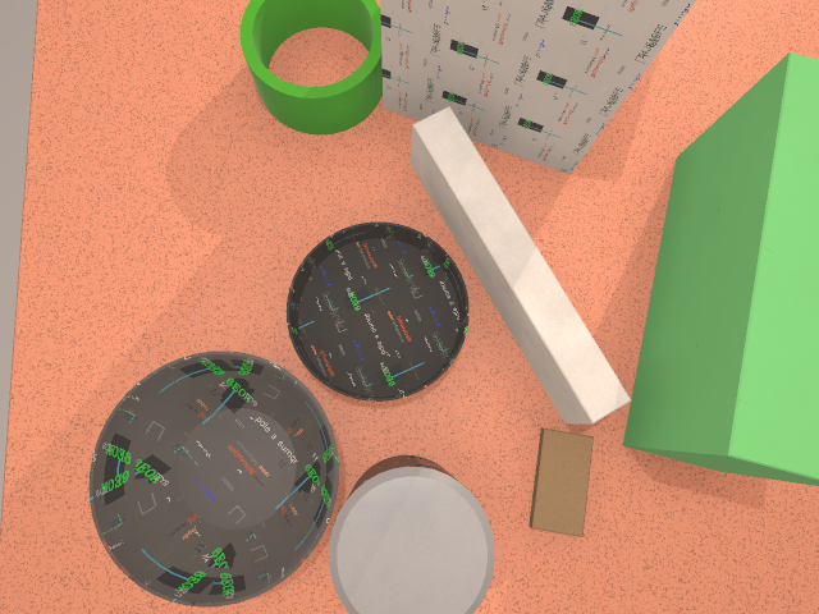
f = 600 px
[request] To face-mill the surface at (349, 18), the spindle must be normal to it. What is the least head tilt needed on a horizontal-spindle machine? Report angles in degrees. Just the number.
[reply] 0
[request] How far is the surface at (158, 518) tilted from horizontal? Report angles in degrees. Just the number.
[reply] 51
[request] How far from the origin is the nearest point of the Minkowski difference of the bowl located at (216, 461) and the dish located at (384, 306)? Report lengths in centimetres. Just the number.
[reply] 1.4
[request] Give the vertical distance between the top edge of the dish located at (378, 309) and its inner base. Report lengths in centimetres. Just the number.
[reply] 2.3
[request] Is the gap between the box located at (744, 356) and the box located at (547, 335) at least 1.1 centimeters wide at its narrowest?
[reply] yes
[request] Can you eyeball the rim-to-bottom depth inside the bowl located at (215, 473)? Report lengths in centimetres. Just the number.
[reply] 4.7
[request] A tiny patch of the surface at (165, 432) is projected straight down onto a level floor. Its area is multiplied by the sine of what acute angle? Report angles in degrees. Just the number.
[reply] 41
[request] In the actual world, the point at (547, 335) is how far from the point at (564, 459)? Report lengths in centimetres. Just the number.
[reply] 8.6
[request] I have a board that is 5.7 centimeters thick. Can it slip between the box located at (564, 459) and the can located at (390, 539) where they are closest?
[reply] no
